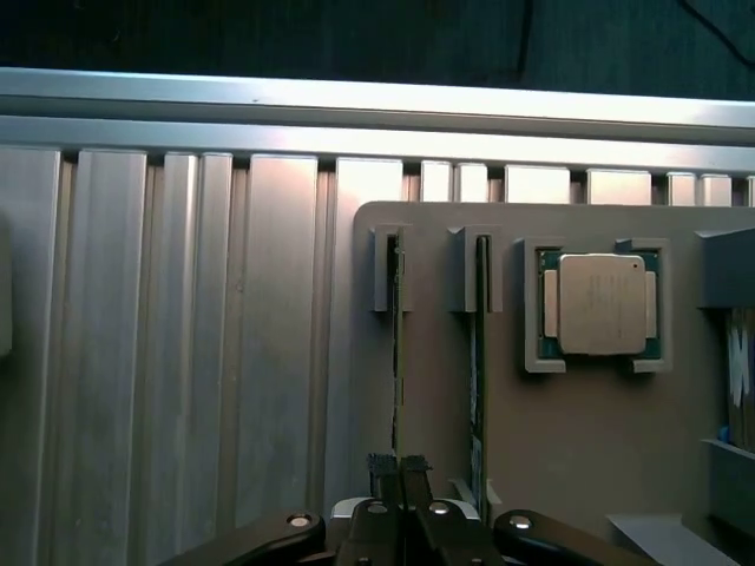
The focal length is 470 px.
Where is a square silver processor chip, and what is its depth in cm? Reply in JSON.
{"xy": [602, 285], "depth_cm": 19.6}
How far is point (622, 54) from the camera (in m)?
1.126
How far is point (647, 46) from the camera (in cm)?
113.2
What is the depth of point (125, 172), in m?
0.213
